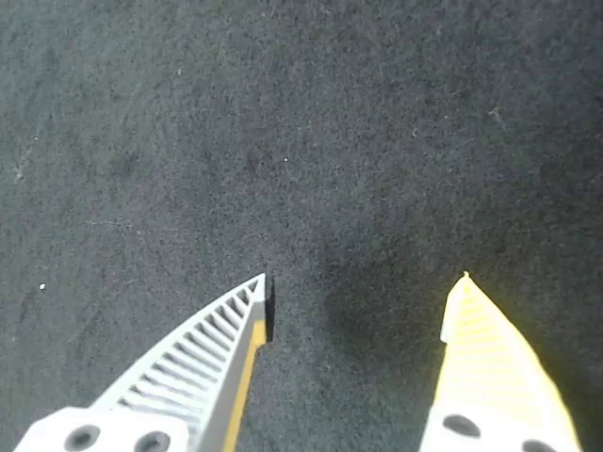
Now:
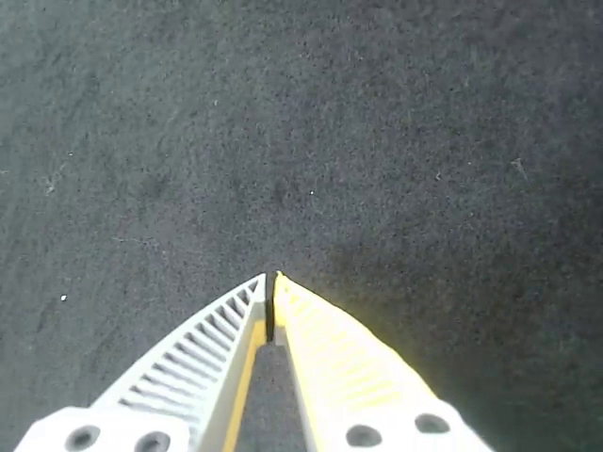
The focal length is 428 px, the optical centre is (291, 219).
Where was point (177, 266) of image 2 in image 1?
[154, 245]
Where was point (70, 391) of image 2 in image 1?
[57, 379]
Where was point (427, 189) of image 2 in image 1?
[403, 147]
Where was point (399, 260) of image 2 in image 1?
[379, 223]
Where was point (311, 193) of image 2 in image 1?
[285, 160]
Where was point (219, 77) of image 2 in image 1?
[181, 44]
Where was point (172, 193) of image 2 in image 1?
[143, 171]
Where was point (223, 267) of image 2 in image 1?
[200, 243]
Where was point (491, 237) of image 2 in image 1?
[471, 192]
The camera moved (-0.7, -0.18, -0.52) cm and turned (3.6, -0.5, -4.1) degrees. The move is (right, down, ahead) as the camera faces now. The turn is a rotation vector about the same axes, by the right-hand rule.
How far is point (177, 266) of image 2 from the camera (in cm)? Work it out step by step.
Same point in image 1: (154, 245)
Lens distortion: small
Corrected for the turn = (154, 245) rotated by (-3.6, 0.5, 4.1) degrees = (155, 262)
Parallax in x = 155 − 177 = -22 px
Pixels from centre = 155 − 291 = -136 px
Depth = (focal length × move right − pixels from centre × move ahead) ÷ parallax = (428 × (-0.7) − (-136) × (-0.52)) ÷ (-22) = (-299.6 − 70.72) ÷ (-22) = -370.32 ÷ (-22) = 16.8 cm
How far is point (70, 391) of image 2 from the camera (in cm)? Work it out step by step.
Same point in image 1: (57, 379)
Lens distortion: small
Corrected for the turn = (57, 379) rotated by (-3.6, 0.5, 4.1) degrees = (44, 392)
Parallax in x = 44 − 70 = -26 px
Pixels from centre = 44 − 291 = -247 px
Depth = (focal length × move right − pixels from centre × move ahead) ÷ parallax = (428 × (-0.7) − (-247) × (-0.52)) ÷ (-26) = (-299.6 − 128.44) ÷ (-26) = -428.04 ÷ (-26) = 16.5 cm
